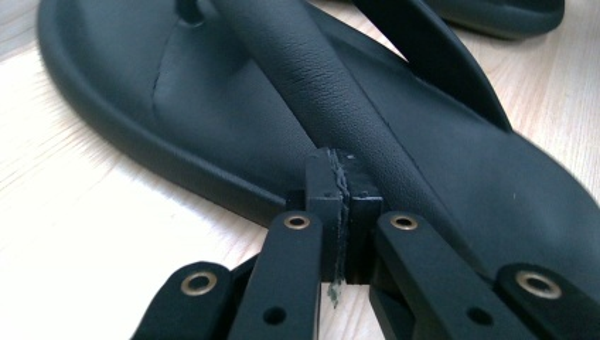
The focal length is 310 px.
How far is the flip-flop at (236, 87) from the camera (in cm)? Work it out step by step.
Physical size ≈ 27.1 cm
Edges: (40, 40), (554, 163)
Apparent size = sqrt((554 - 40)^2 + (163 - 40)^2) = 529 px
Distance from the camera = focal length * physical size / apparent size = 310 * 27.1 / 529 = 15.9 cm
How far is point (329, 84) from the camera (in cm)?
9.8
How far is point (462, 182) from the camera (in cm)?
16.6
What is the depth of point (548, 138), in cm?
19.9
